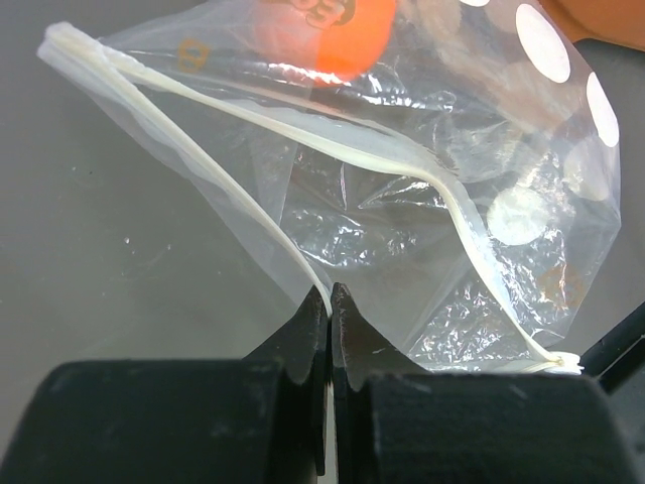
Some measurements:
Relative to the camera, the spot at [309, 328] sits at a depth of 4 in.
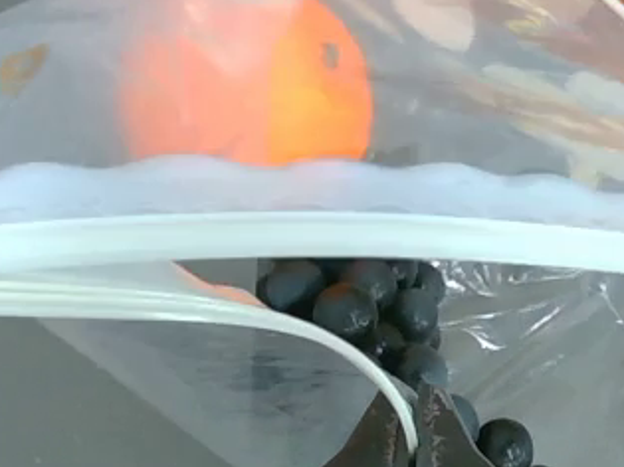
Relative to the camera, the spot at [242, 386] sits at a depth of 10 in.
